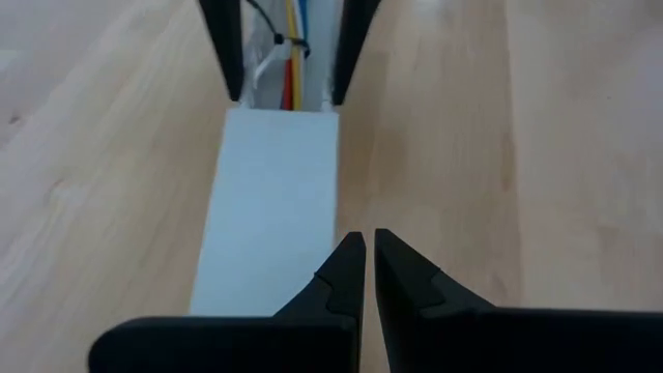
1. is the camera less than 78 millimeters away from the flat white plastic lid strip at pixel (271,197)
Nope.
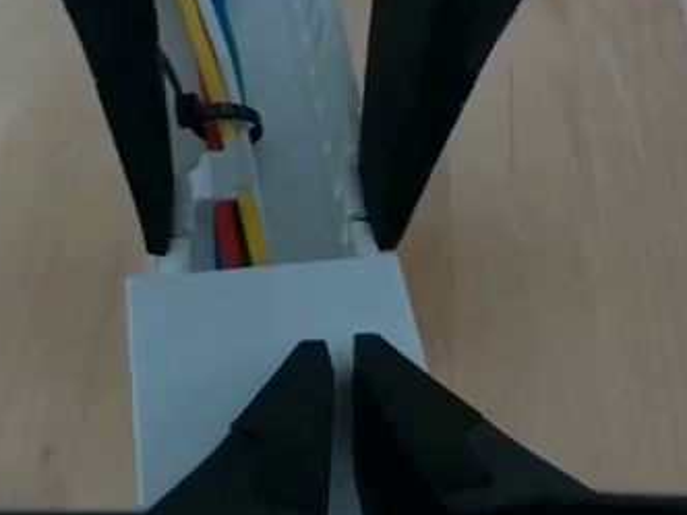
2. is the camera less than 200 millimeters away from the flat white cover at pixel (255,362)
Yep.
